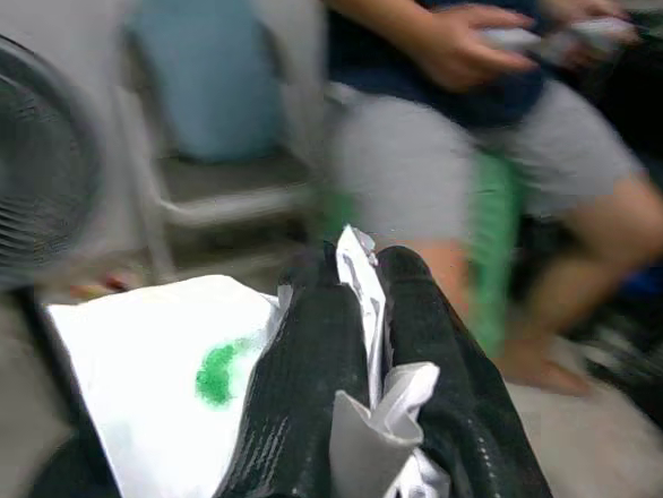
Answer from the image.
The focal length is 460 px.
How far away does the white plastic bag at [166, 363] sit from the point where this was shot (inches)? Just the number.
3.4
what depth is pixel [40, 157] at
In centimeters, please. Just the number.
48.3
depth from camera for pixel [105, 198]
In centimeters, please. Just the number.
52.0
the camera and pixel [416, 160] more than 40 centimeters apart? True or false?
true
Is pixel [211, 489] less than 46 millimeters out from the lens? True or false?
false
